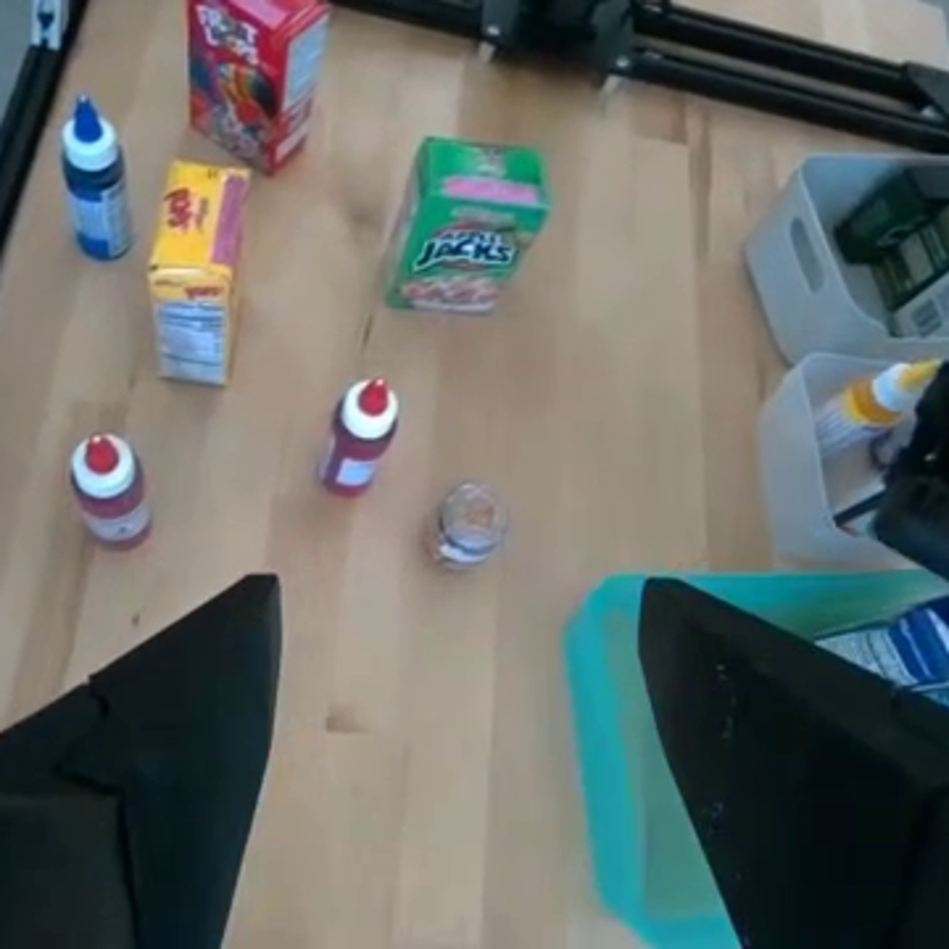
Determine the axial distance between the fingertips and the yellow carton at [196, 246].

33.6 centimetres from the fingertips.

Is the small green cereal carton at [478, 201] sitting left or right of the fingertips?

Going by the photo, right.

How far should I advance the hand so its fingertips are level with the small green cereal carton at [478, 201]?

About 40.1 centimetres along the axis.

